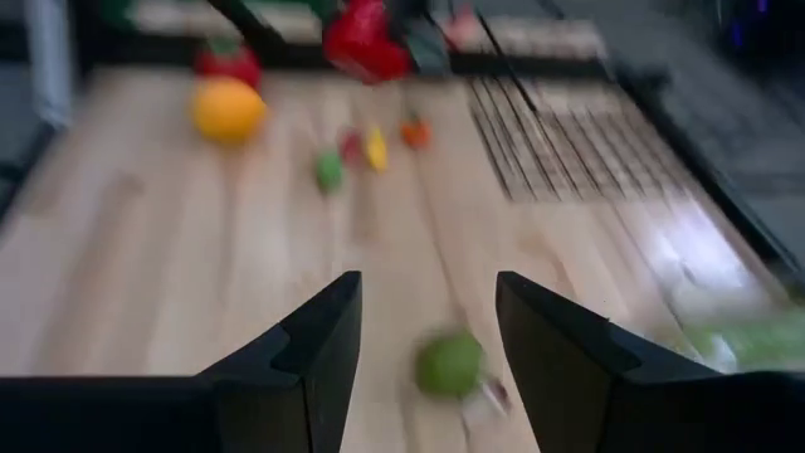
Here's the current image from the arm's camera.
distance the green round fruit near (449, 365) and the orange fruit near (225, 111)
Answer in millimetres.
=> 328 millimetres
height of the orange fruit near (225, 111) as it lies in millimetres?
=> 53 millimetres
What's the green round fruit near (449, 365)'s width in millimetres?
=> 45 millimetres
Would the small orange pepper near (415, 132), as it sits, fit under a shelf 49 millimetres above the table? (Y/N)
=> Y
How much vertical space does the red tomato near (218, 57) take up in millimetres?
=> 61 millimetres
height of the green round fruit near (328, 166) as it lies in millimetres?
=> 25 millimetres
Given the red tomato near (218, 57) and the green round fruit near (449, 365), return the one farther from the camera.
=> the red tomato
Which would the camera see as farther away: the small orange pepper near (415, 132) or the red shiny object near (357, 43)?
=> the small orange pepper
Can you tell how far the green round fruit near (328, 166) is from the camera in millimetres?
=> 406 millimetres
